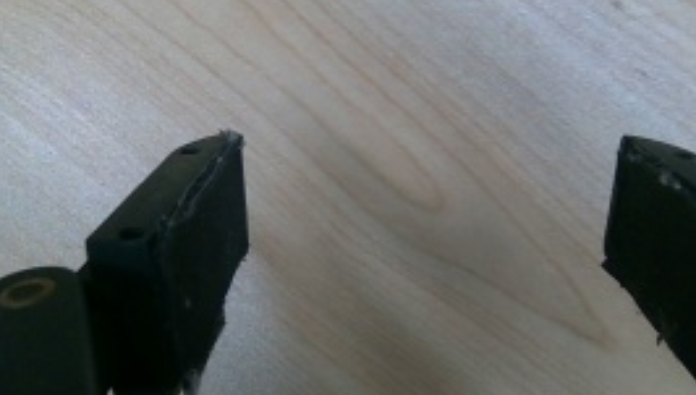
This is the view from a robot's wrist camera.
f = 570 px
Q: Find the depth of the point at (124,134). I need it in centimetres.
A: 12.8 cm or so.
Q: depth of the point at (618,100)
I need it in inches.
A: Approximately 4.9 in.
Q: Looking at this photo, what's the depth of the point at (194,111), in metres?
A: Roughly 0.127 m.
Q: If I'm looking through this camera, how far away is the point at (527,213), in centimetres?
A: About 12.7 cm.
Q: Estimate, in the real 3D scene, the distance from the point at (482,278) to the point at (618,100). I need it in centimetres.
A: About 5.1 cm.
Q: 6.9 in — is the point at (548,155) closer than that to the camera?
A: yep
